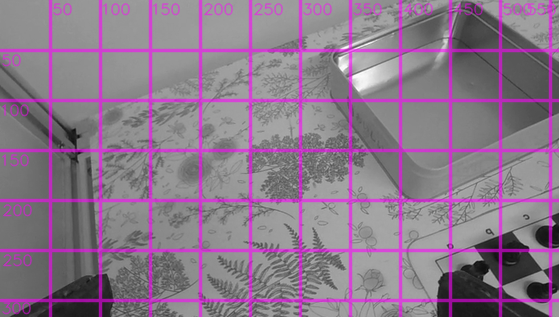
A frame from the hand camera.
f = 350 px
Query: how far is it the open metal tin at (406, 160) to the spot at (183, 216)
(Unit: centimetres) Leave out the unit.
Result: 22.6
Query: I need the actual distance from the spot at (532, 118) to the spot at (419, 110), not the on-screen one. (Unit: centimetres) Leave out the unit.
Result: 11.2
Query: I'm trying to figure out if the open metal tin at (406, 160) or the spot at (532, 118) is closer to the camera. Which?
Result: open metal tin at (406, 160)
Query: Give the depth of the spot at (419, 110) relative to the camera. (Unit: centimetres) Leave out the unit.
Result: 40.1
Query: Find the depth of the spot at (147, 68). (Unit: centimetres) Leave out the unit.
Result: 46.5
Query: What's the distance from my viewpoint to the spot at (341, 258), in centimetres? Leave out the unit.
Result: 31.7
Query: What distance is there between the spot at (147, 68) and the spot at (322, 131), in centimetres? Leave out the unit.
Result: 25.3
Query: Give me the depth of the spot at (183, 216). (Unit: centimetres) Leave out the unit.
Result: 36.1
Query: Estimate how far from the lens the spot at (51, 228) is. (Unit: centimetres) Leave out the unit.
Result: 39.9
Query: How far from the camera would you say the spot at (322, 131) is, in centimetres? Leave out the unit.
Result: 40.0
